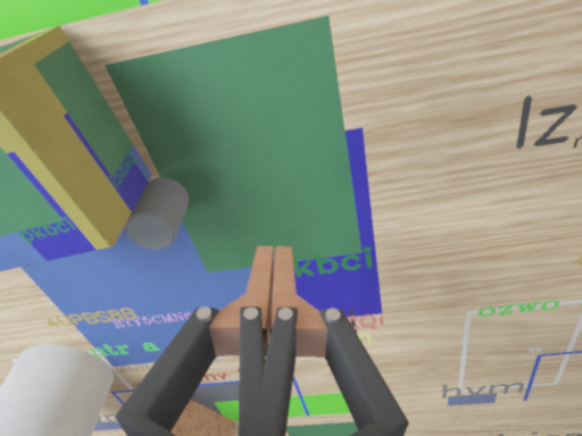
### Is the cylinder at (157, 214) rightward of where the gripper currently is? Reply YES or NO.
NO

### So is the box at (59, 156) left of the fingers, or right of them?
left

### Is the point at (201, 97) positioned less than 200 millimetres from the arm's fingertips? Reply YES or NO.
YES

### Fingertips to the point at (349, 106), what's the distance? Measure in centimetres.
7.1 centimetres

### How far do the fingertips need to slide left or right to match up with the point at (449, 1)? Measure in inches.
2.4 inches to the right

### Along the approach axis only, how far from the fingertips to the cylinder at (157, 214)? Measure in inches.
0.7 inches

